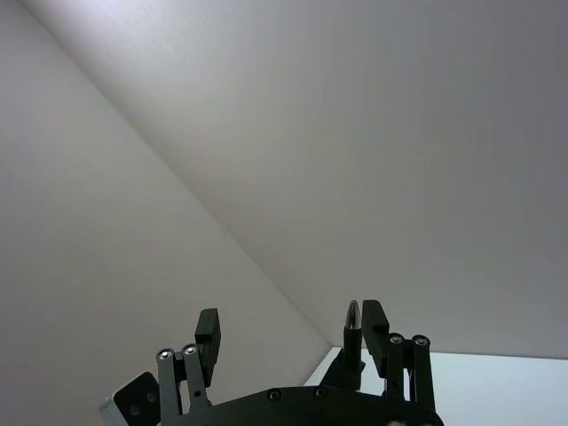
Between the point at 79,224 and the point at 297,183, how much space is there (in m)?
0.476

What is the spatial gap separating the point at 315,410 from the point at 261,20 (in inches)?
16.76

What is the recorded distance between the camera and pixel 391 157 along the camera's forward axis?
0.417 metres

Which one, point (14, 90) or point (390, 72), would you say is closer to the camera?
point (390, 72)

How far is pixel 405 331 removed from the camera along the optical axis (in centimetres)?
67.1

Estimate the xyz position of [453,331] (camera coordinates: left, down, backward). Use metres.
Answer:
(-0.281, 0.194, -0.569)

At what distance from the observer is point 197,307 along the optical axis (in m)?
0.785

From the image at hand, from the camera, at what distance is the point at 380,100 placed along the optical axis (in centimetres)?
37.7

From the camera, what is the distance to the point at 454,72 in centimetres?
30.8

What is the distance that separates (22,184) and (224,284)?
18.31 inches

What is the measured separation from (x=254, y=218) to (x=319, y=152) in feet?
1.035

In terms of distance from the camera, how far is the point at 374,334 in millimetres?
154

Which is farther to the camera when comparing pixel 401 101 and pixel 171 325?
pixel 171 325

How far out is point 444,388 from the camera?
1.843ft

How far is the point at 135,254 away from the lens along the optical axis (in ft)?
2.485

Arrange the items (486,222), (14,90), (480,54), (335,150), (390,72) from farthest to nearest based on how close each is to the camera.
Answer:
(14,90) → (335,150) → (486,222) → (390,72) → (480,54)

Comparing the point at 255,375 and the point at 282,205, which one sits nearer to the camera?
the point at 282,205

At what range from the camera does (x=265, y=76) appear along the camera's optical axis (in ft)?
1.538

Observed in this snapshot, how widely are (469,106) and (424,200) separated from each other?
0.137 m

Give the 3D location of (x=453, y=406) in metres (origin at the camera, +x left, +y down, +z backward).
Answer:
(-0.258, 0.290, -0.520)

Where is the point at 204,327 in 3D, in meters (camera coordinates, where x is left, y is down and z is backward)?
(0.035, 0.052, -0.158)

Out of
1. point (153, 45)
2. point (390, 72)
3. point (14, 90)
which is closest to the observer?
point (390, 72)

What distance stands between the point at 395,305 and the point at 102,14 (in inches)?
29.93
